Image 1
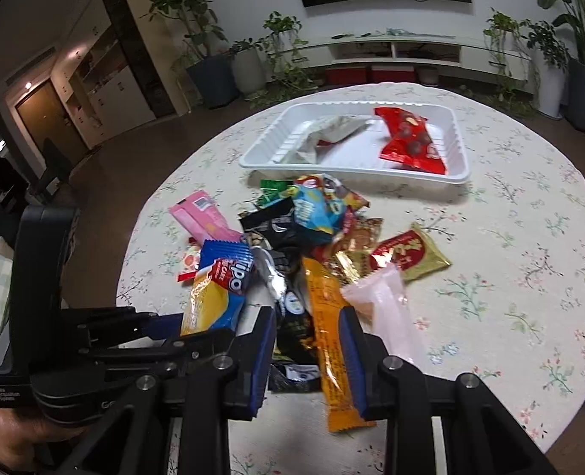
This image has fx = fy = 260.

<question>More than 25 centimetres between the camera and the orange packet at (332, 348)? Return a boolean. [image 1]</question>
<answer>False</answer>
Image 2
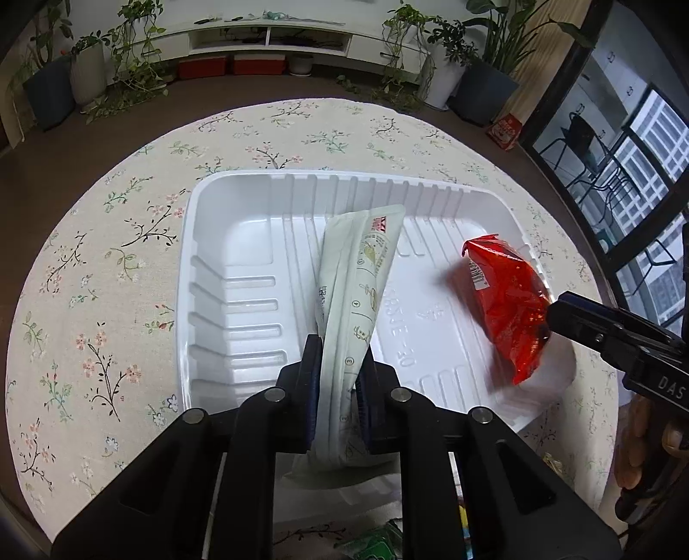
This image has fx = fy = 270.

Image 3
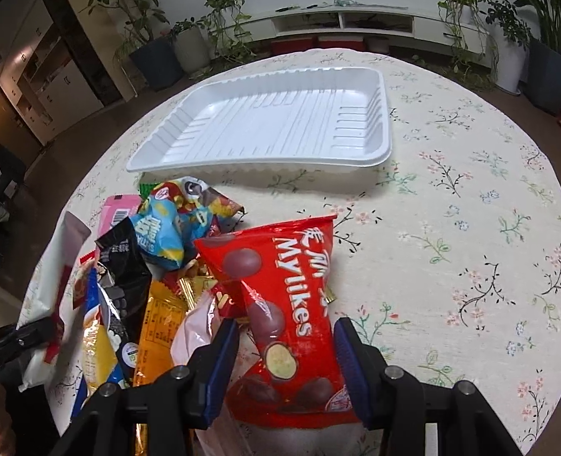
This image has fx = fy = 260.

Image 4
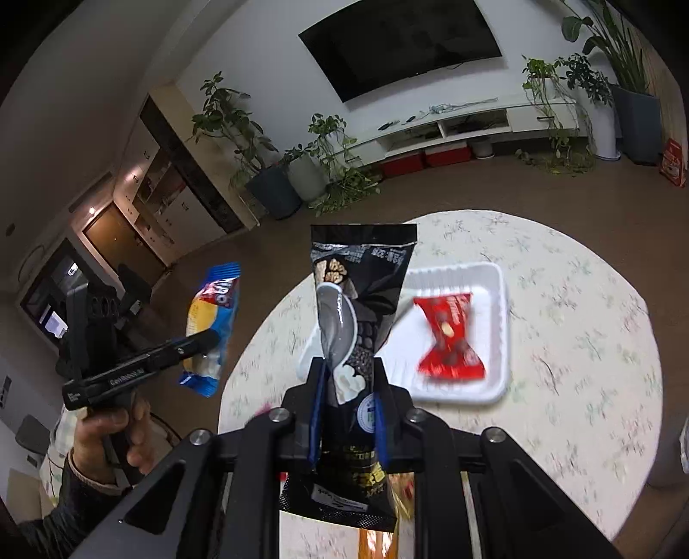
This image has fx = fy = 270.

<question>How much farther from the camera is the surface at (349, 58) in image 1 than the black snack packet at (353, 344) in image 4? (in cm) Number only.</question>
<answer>160.0</answer>
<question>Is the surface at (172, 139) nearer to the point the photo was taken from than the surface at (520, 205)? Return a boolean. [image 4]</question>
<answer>False</answer>
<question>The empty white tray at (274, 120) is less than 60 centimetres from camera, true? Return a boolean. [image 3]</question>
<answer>True</answer>
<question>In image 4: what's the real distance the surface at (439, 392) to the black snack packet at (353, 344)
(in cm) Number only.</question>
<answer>19.6</answer>
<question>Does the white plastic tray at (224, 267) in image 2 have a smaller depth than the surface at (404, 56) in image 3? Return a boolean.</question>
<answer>True</answer>
